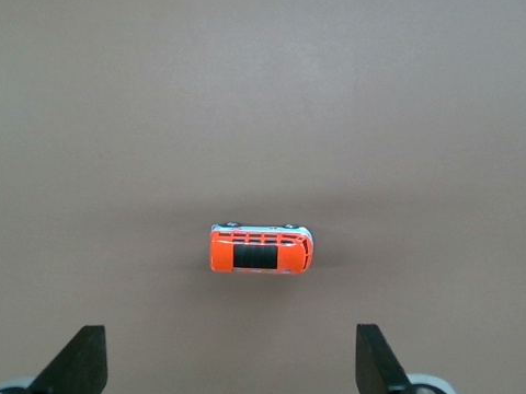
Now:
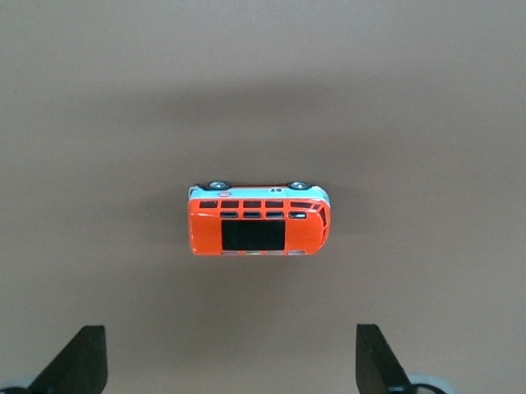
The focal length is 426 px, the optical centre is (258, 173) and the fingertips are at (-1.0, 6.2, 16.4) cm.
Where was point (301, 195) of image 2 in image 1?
[291, 231]
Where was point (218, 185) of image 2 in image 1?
[232, 224]
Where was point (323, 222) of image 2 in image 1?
[306, 250]
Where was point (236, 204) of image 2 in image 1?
[244, 235]
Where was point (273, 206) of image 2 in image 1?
[270, 236]
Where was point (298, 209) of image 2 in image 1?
[287, 239]
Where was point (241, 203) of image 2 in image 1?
[248, 234]
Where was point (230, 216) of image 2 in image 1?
[240, 241]
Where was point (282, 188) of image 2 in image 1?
[277, 227]
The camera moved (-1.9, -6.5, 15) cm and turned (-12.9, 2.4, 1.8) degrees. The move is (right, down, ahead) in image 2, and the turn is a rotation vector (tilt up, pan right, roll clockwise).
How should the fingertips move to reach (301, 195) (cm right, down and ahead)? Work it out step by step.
Same point in image 1: (291, 231)
Lens distortion: small
Without the rotation = (291, 231) rotated by (12.9, -2.4, -1.8) degrees = (273, 134)
Disparity in y = 134 - 195 = -61 px
Pixels from centre = 134 - 173 = -39 px
Depth = (focal length * move down - pixels from centre * move ahead) / disparity = (426 * (-6.5) - (-39) * 15) / (-61) = (-2769 - (-585)) / (-61) = -2184 / (-61) = 35.8 cm
Right of the camera = (x - centre x) * depth / focal length = (301 - 258) * 35.8 / 426 = 3.6 cm
Down from the camera = (y - centre y) * depth / focal length = (195 - 173) * 35.8 / 426 = 1.8 cm
From the fingertips = (right, down, depth) - fingertips = (3.6, 1.8, 35.8) - (-1.0, 6.2, 16.4) = (4.6, -4.4, 19.4) cm
Is that point where the fingertips would close? no
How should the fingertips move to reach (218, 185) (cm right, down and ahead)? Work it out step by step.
Same point in image 1: (232, 224)
Lens distortion: small
Without the rotation = (232, 224) rotated by (12.9, -2.4, -1.8) degrees = (214, 129)
Disparity in y = 129 - 185 = -56 px
Pixels from centre = 129 - 173 = -44 px
Depth = (focal length * move down - pixels from centre * move ahead) / disparity = (426 * (-6.5) - (-44) * 15) / (-56) = (-2769 - (-660)) / (-56) = -2109 / (-56) = 37.7 cm
Right of the camera = (x - centre x) * depth / focal length = (218 - 258) * 37.7 / 426 = -3.5 cm
Down from the camera = (y - centre y) * depth / focal length = (185 - 173) * 37.7 / 426 = 1.1 cm
From the fingertips = (right, down, depth) - fingertips = (-3.5, 1.1, 37.7) - (-1.0, 6.2, 16.4) = (-2.5, -5.1, 21.3) cm
Is that point where the fingertips would close? no
